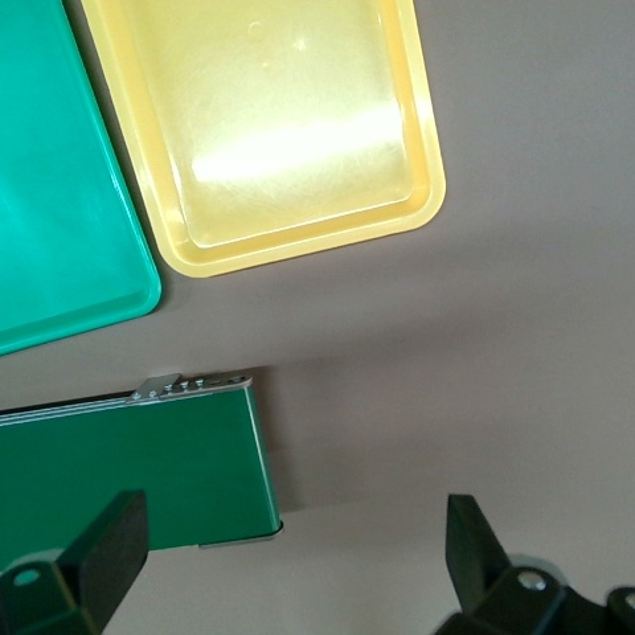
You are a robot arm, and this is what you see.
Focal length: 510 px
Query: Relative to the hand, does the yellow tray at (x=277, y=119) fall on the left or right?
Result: Left.
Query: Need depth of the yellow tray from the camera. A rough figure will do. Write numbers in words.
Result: Four hundred sixty-three millimetres.
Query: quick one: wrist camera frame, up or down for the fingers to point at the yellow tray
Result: Up.
